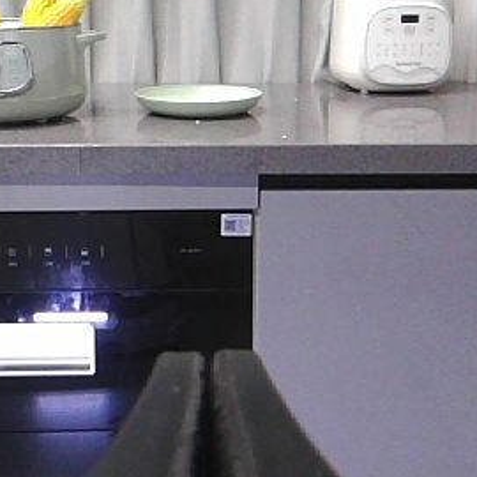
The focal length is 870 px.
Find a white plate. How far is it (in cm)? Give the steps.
Pixel: (152, 96)
Edge pixels: (140, 101), (257, 101)
Size in the image = 257 - 140 = 117 px
True size: about 17.6 cm
Distance = focal length * true size / size in the image = 870 * 17.6 / 117 = 130.9 cm
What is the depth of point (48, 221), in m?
1.147
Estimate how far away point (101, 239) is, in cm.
115.5
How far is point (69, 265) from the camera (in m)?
1.163
